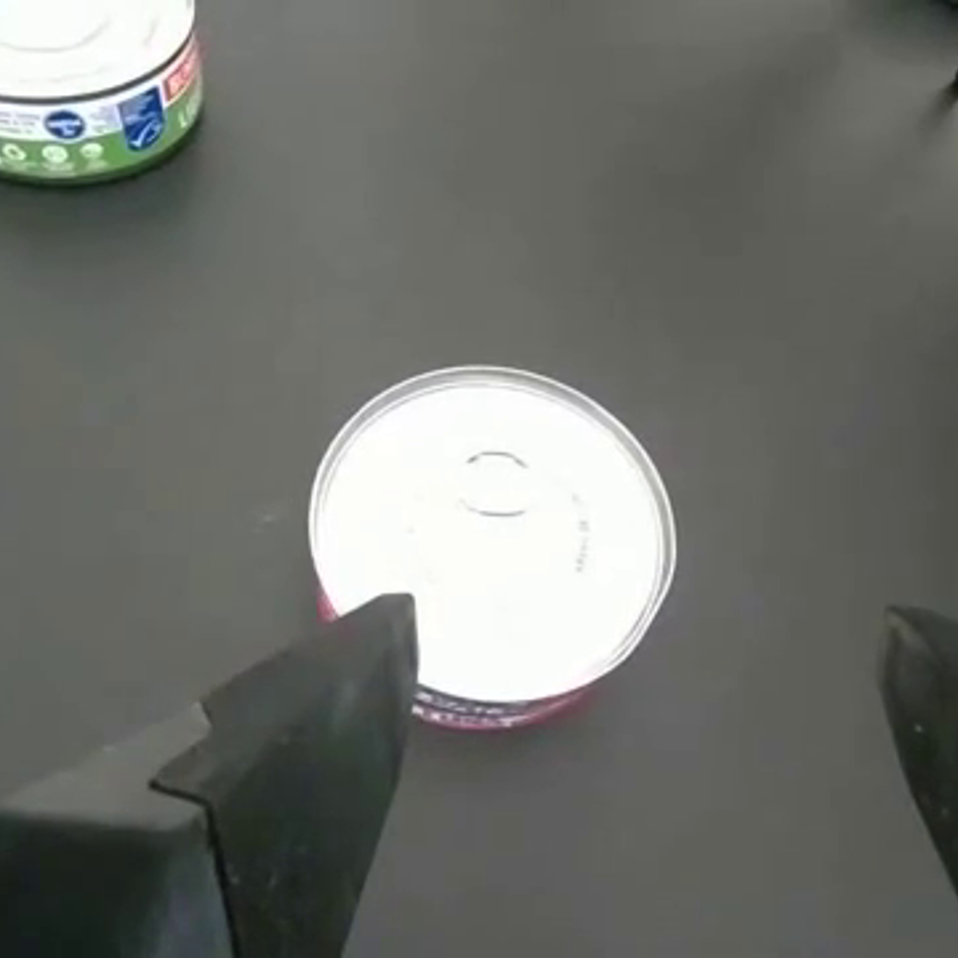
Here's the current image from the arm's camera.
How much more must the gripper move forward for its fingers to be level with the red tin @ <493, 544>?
about 8.7 centimeters
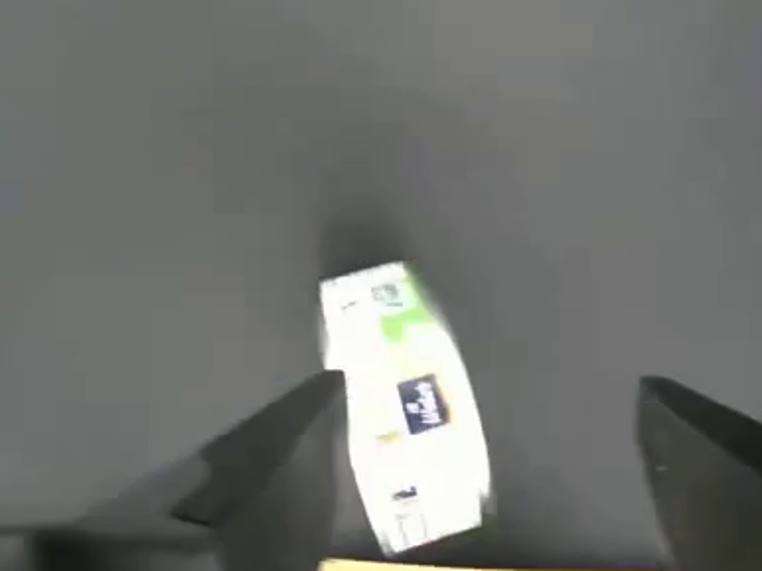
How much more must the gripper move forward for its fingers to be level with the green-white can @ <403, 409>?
about 3.5 centimeters
